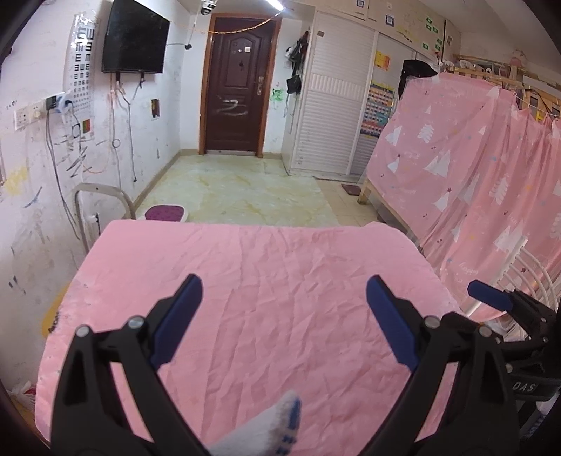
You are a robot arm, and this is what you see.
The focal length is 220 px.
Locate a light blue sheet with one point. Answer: This image doesn't seem to have a light blue sheet in it.
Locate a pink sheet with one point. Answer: (281, 281)
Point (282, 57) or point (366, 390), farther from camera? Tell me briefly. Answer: It would be point (282, 57).
